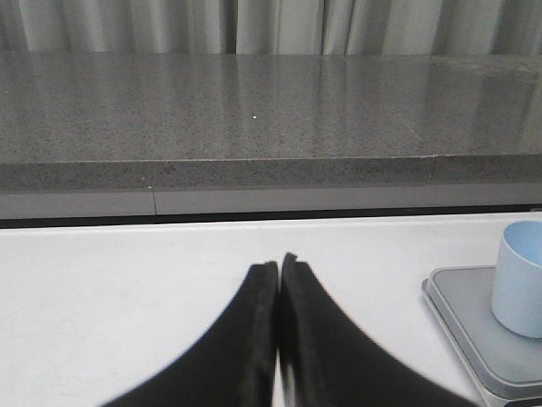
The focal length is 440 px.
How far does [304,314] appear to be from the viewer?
9.1 centimetres

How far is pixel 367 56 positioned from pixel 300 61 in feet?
0.595

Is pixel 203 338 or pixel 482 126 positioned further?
pixel 482 126

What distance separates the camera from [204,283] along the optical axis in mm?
506

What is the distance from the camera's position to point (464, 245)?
0.578 m

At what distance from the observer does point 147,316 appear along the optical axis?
46.2cm

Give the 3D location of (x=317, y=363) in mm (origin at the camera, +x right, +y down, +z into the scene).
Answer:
(7, 26, 73)

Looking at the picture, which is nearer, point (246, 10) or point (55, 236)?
point (55, 236)

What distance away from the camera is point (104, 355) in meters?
0.420

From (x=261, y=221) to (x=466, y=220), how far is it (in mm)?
289

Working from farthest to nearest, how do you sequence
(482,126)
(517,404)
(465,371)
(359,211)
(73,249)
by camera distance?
(482,126)
(359,211)
(73,249)
(465,371)
(517,404)

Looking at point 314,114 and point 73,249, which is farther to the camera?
point 314,114

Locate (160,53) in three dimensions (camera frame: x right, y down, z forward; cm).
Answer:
(-26.8, -36.3, 107.5)

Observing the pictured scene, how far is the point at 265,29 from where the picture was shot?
3.613 ft

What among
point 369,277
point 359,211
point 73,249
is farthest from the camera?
point 359,211

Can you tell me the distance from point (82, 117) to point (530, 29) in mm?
1107

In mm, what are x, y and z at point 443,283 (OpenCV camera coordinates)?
(177, 82, 459)

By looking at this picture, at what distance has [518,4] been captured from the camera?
1116mm

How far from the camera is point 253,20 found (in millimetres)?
1072

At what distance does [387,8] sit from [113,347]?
1.027 meters

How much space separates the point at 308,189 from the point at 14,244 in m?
0.377

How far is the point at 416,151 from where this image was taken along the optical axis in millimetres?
595

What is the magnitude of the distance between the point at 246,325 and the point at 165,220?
0.547 meters
